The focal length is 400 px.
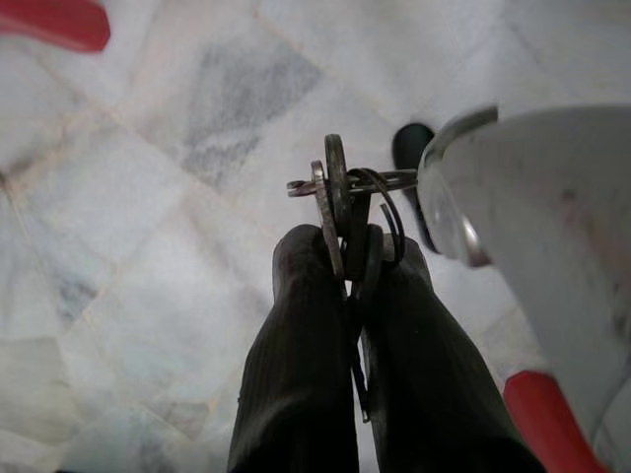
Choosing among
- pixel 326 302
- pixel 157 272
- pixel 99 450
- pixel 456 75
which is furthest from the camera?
pixel 99 450

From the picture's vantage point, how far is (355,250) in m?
0.076

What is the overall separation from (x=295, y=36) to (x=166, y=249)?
0.409 meters

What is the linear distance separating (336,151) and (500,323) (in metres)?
0.672

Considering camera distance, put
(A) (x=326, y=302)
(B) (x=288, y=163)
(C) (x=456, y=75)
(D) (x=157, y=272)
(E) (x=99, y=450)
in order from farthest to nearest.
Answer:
(E) (x=99, y=450), (D) (x=157, y=272), (B) (x=288, y=163), (C) (x=456, y=75), (A) (x=326, y=302)

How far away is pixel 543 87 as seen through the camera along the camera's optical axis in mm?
533

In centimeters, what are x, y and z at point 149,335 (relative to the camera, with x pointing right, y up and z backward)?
(-31.9, -18.4, -75.3)

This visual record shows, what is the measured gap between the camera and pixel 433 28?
1.751 ft

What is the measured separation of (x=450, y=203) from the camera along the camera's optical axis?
218mm

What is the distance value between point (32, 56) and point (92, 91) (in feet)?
0.360

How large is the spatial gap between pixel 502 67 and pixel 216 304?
0.589m

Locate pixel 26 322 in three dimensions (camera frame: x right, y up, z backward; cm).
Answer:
(-58.5, -16.8, -79.2)

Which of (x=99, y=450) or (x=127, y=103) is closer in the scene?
(x=127, y=103)

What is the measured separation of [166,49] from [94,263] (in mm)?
401

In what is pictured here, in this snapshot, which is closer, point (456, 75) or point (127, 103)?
point (456, 75)

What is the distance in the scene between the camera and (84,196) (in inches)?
26.98

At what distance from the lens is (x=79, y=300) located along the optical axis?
0.754m

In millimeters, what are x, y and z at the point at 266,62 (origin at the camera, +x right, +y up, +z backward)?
(-73, 261, -580)

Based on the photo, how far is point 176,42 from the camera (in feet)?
1.934

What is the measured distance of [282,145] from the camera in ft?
2.005

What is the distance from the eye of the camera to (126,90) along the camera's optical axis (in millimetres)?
620

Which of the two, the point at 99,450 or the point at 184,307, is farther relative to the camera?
the point at 99,450

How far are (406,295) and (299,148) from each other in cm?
55.9
